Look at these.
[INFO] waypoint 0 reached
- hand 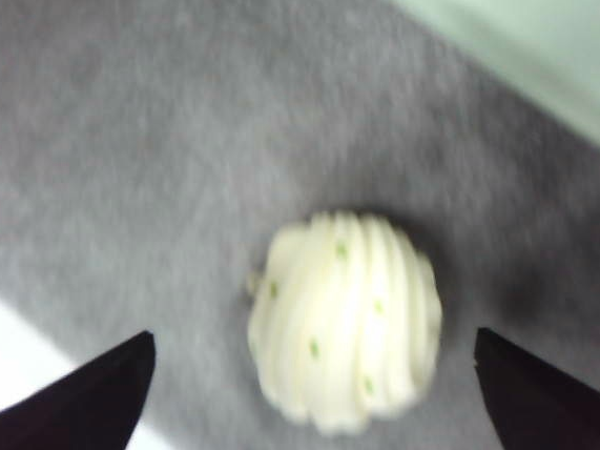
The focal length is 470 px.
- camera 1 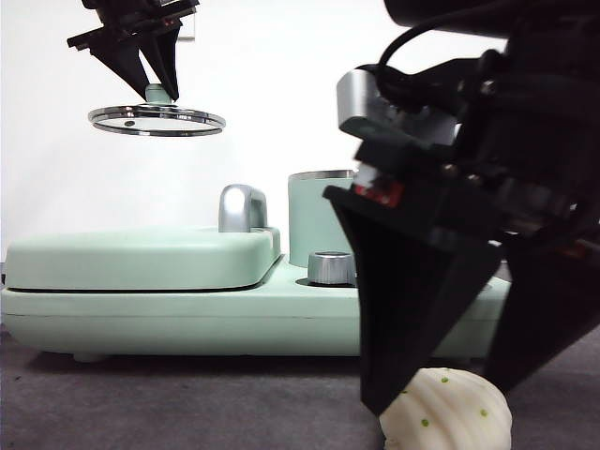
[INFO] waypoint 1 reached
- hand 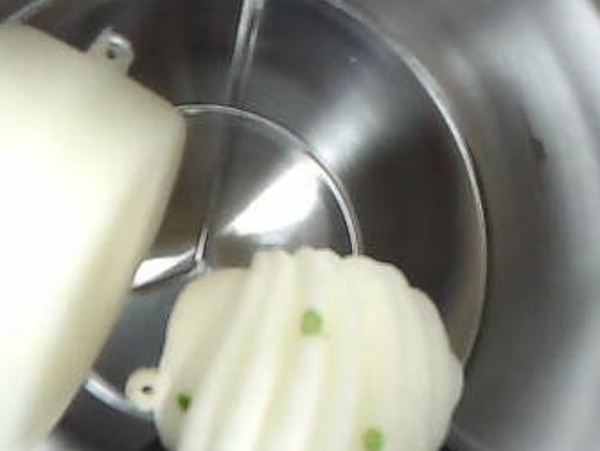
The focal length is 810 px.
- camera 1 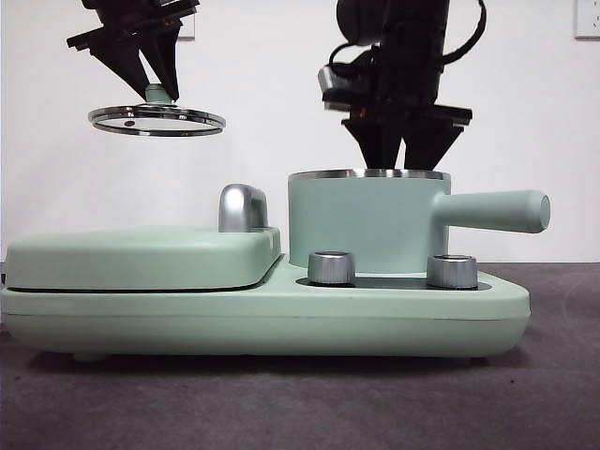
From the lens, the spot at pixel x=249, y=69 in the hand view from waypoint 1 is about 13.2 centimetres away.
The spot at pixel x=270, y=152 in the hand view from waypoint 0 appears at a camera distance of 14.6 centimetres.
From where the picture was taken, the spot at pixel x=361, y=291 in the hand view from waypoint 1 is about 11.1 centimetres away.
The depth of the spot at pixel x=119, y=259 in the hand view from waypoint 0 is 15.8 centimetres.
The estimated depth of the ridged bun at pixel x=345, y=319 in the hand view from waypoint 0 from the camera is 11.1 centimetres.
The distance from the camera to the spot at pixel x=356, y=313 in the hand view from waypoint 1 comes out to 10.9 centimetres.
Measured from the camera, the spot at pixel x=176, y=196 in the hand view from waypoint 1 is 13.5 centimetres away.
